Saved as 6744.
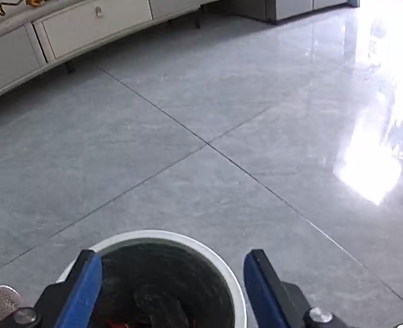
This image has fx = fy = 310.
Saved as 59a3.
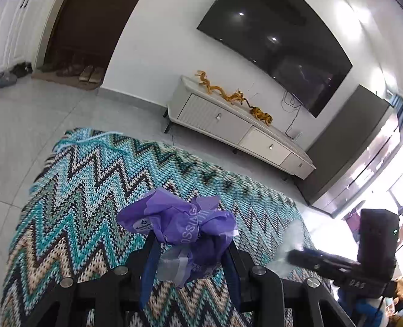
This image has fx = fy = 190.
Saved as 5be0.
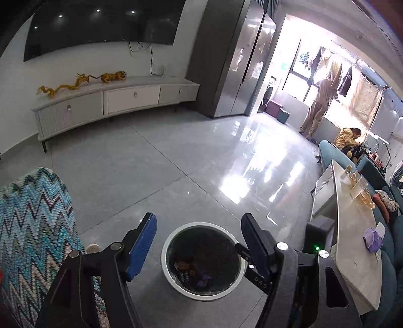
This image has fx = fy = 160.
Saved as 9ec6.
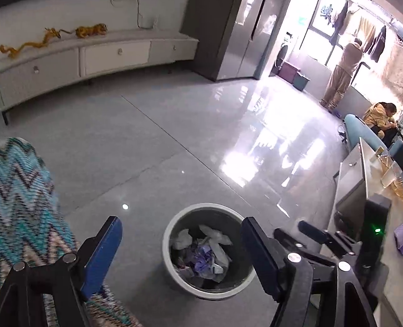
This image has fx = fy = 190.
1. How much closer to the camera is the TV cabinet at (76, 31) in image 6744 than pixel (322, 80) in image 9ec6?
150.5 cm.
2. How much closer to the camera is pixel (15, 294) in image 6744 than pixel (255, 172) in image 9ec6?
50.2 cm.
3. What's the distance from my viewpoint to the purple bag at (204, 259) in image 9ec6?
45.4 cm.
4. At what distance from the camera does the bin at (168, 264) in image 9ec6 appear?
35.7 cm.
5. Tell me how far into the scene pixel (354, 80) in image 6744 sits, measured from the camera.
114.2 cm.
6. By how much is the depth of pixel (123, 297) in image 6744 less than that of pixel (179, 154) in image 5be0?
70.4 cm.
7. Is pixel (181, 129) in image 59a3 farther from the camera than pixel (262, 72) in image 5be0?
No.
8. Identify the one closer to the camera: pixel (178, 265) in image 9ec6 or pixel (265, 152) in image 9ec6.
Pixel (178, 265) in image 9ec6.
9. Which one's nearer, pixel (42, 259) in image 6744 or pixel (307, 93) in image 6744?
Pixel (42, 259) in image 6744.
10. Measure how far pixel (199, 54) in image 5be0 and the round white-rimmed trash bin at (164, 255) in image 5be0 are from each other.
206.4 cm.
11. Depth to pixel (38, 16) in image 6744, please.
113.0 cm.
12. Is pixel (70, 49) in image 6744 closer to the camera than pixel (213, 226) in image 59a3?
No.
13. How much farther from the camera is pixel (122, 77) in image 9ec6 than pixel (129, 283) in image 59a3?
136.1 cm.
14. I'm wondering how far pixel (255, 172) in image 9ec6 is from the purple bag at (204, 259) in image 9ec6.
68.9 cm.
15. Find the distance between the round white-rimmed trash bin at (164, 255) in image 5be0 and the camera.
37.0 cm.
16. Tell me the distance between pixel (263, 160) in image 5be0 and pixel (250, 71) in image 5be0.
129.6 cm.
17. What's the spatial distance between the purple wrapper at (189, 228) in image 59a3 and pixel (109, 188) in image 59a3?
15.7 cm.
